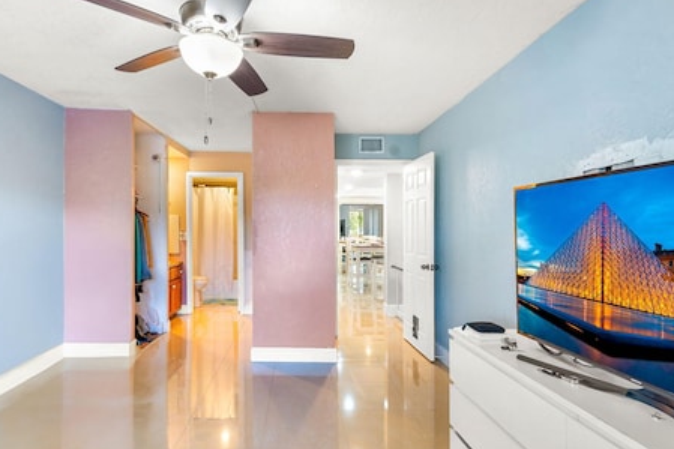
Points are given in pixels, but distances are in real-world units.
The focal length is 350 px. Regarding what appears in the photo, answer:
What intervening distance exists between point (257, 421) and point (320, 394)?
0.62 meters

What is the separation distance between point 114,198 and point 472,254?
345 centimetres

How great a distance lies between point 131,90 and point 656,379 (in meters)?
3.62

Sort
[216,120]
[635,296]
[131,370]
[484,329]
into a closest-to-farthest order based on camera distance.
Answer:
[635,296] < [484,329] < [131,370] < [216,120]

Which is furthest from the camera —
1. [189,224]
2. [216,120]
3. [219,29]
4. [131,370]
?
[189,224]

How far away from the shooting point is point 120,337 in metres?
3.30

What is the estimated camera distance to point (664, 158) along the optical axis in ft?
5.32

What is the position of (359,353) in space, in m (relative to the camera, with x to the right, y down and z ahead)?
(0.20, 1.38, 3.78)

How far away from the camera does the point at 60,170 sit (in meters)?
3.21

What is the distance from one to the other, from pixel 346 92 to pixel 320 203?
108 centimetres

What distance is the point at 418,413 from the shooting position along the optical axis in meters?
2.59

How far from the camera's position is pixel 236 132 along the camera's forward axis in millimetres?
4236

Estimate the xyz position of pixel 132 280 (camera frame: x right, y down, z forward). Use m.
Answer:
(-2.13, 0.58, 3.38)

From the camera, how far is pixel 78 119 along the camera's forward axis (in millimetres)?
3295

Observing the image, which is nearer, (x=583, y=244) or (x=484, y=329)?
(x=583, y=244)

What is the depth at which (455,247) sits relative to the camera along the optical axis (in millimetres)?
3436

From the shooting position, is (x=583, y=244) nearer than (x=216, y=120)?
Yes

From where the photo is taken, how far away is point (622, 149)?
5.93 feet

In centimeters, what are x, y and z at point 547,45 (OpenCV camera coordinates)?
(120, -104, 228)

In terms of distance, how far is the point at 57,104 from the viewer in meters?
3.14

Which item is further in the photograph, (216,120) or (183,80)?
(216,120)

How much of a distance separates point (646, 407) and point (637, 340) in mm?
199

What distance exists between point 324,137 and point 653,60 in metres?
2.42
